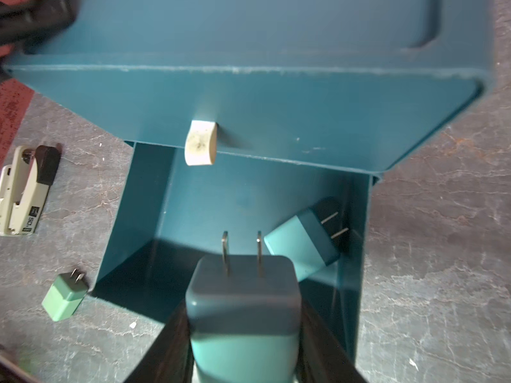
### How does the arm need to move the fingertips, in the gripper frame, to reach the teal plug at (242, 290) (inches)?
left by 0.0, then up by 1.1, then back by 0.5

